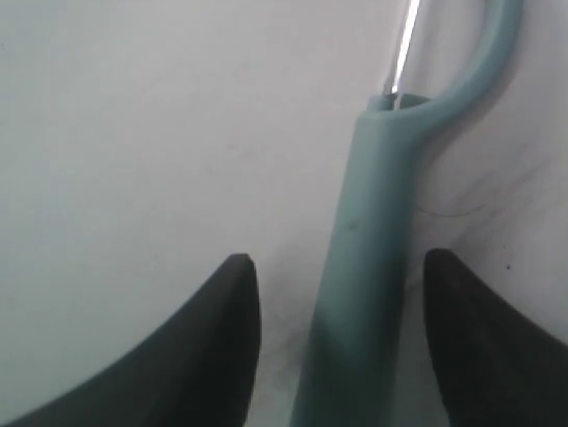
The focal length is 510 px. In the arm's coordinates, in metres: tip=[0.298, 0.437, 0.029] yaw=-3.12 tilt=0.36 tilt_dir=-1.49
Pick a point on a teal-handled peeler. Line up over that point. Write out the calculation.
Teal-handled peeler: at (364, 272)
Going straight down, the gripper lands at: (338, 299)
Gap right in the image ≈ 0.006 m
Gap up in the image ≈ 0.008 m
Image right, in the arm's axes = (cos(yaw), sin(yaw)) = (cos(-3.12), sin(-3.12)) = (-1.000, -0.022)
Image up, in the arm's axes = (-sin(yaw), cos(yaw)) = (0.022, -1.000)
Move = gap right · image right + gap up · image up = 0.006 · (-1.000, -0.022) + 0.008 · (0.022, -1.000) = (-0.006, -0.008) m
Goal = tip + move = (0.298, 0.437) + (-0.006, -0.008) = (0.292, 0.429) m
Length of the move = √((-0.006)² + (-0.008)²) = 0.010 m
Lined up before moving (within 0.02 m)? 0.010 < 0.02, so yes
